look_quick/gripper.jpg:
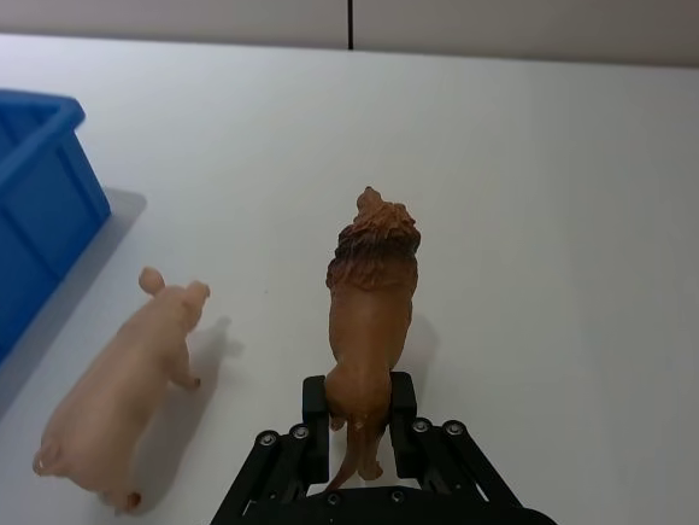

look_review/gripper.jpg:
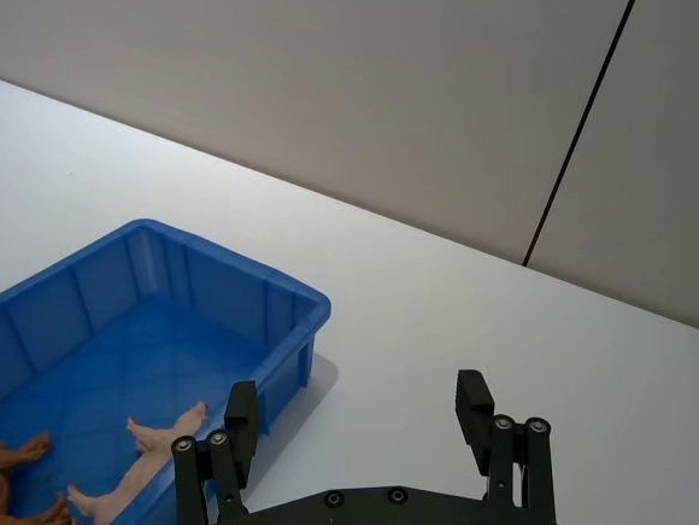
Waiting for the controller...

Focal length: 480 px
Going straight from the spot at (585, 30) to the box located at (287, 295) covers 12.4 in.
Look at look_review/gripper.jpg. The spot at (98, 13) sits 23.4 in from the camera.
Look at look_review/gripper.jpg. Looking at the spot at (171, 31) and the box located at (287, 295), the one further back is the spot at (171, 31).
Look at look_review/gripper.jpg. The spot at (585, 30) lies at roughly 14.9 in from the camera.
